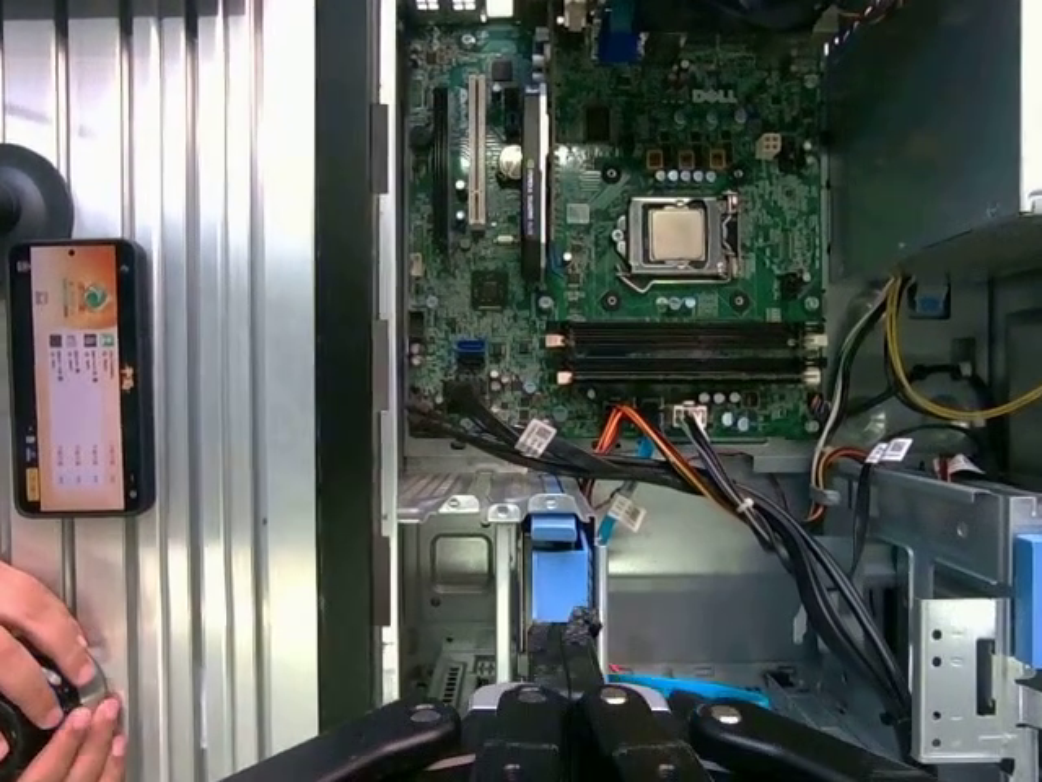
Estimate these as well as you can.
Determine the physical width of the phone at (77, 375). 3.2 inches.
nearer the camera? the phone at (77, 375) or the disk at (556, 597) The disk.
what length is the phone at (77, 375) 6.5 inches.
